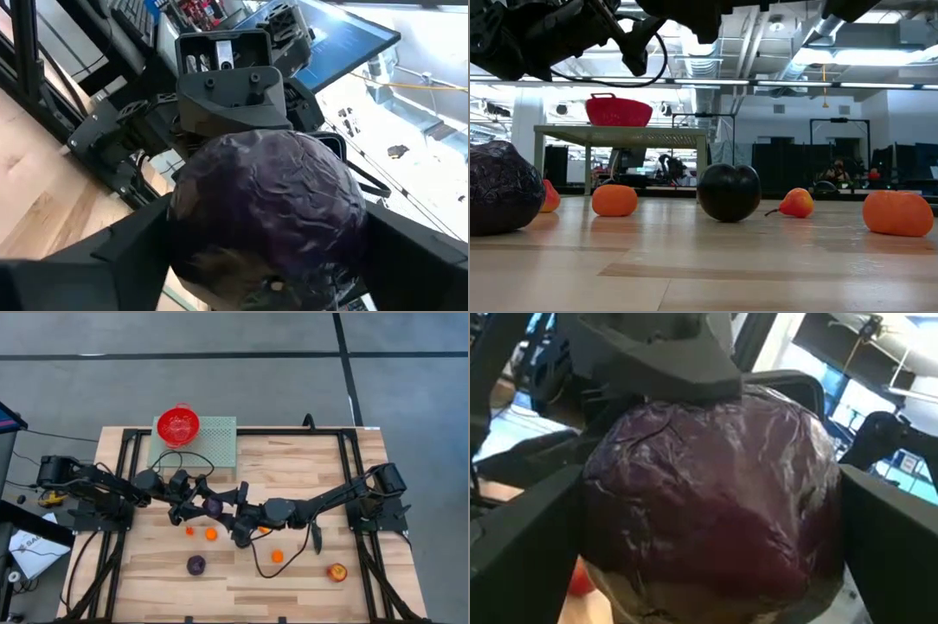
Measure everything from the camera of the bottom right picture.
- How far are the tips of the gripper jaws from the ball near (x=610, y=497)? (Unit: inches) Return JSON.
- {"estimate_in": 1.2}
